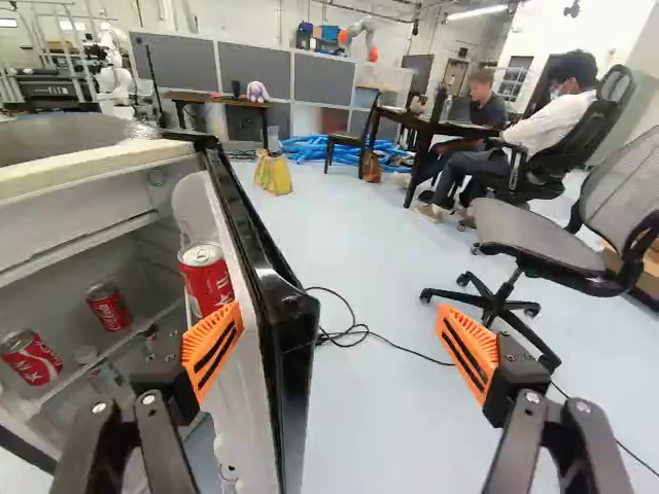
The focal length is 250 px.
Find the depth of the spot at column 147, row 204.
Somewhere near 501 mm.
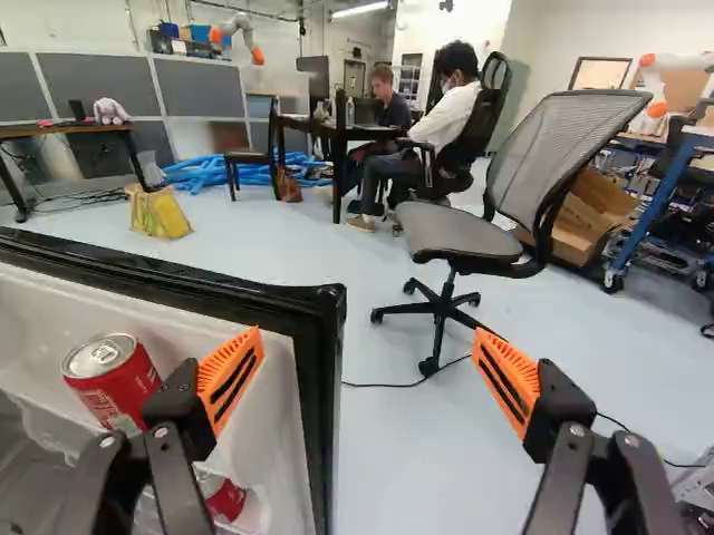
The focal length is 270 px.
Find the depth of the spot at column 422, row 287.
Somewhere near 1479 mm.
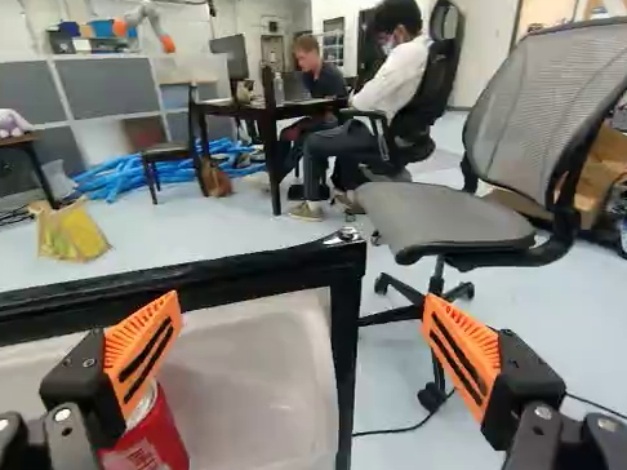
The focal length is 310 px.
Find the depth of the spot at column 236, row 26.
Somewhere near 7840 mm.
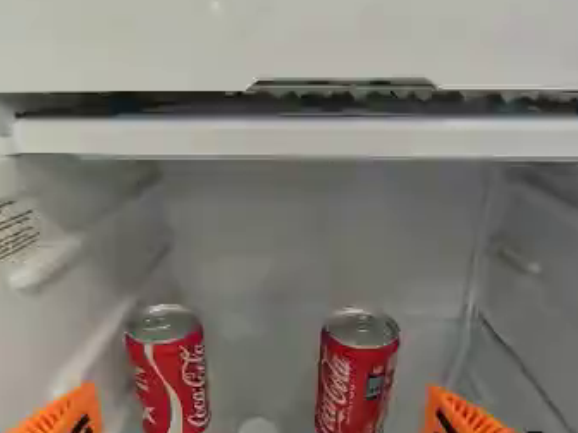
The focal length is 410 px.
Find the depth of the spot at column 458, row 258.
Somewhere near 509 mm.
